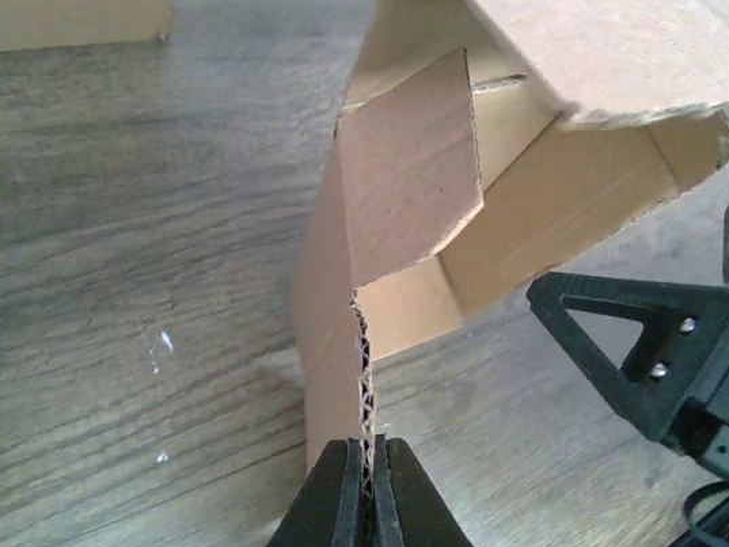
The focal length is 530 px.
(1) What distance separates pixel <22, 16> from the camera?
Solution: 30.2 cm
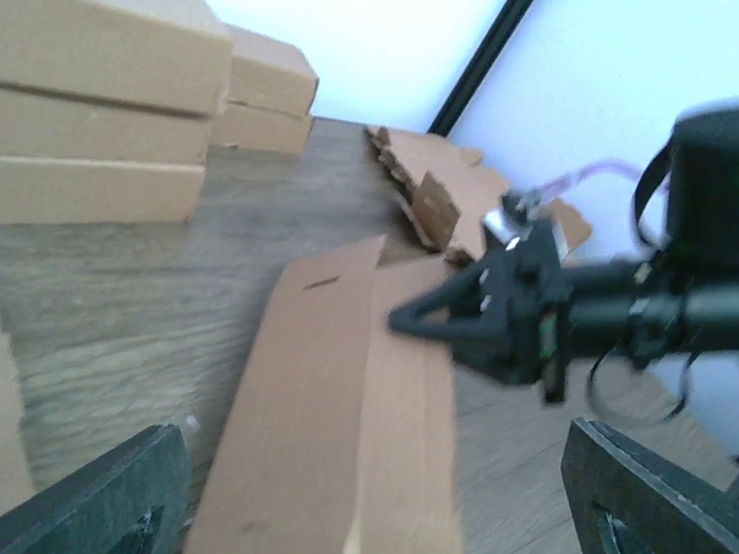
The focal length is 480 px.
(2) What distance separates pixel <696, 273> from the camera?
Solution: 23.8 cm
